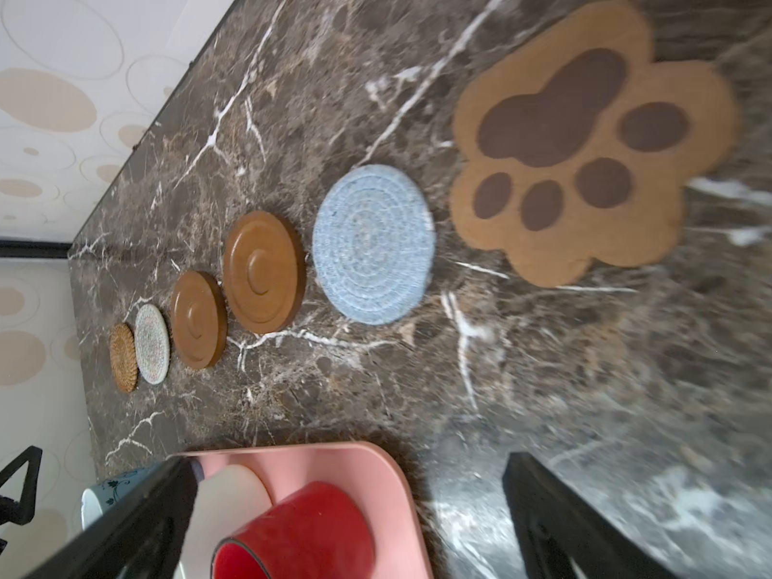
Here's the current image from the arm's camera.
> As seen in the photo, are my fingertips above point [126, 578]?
yes
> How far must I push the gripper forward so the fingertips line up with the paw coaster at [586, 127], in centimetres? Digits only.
11
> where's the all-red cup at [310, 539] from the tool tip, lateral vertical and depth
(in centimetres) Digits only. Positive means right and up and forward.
-2, -15, 6
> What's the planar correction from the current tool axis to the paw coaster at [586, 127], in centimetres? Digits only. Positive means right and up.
12, 8
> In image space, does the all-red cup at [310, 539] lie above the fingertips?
no
